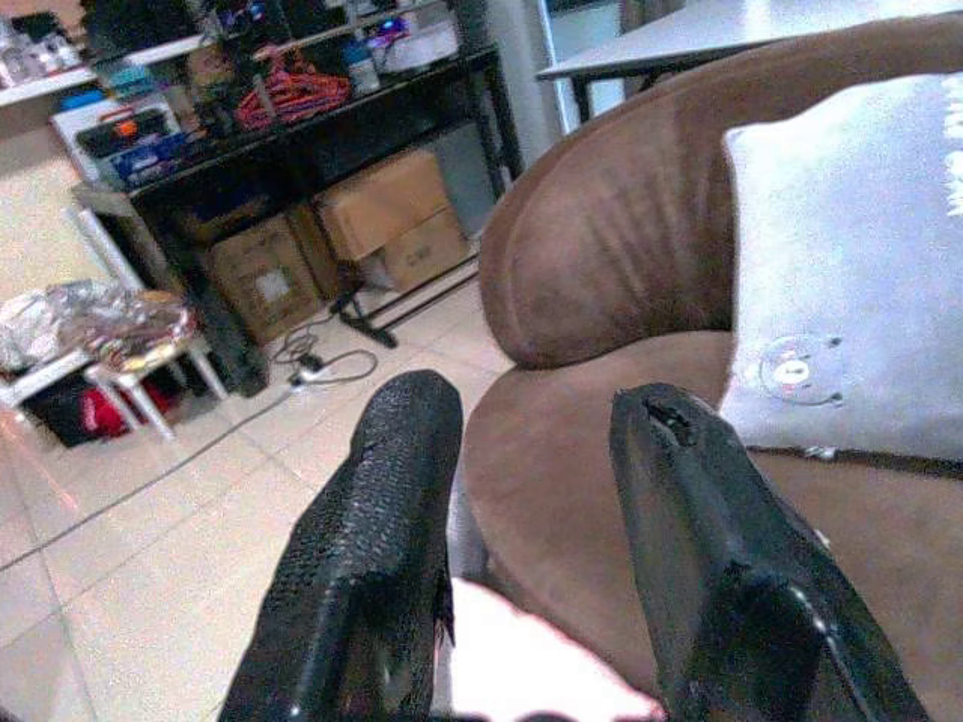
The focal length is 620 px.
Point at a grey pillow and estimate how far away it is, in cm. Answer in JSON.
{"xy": [847, 361], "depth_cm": 60.9}
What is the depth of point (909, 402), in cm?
58.9
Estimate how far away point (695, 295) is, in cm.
96.0
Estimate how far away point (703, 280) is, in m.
0.943
